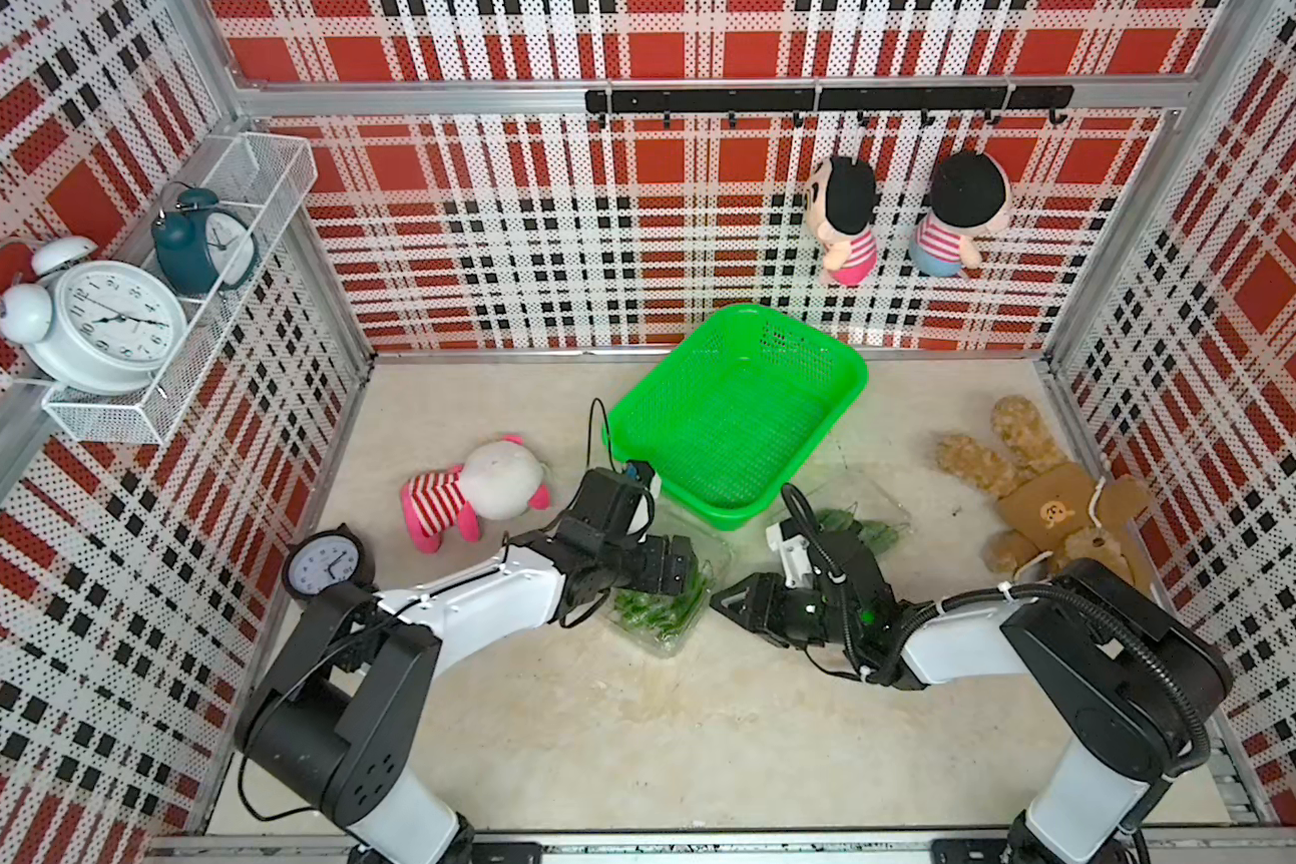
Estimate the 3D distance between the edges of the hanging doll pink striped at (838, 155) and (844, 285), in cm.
17.1
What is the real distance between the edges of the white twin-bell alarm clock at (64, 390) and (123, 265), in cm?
12.2
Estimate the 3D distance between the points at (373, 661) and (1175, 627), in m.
0.550
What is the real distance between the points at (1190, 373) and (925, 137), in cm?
46.6
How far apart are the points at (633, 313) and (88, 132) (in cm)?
73.3
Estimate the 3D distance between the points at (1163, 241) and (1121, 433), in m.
0.285
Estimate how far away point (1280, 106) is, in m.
0.819
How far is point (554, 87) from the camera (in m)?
0.923
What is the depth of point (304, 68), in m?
0.902
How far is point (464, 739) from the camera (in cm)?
85.4
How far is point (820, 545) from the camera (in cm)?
76.7
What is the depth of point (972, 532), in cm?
101.8
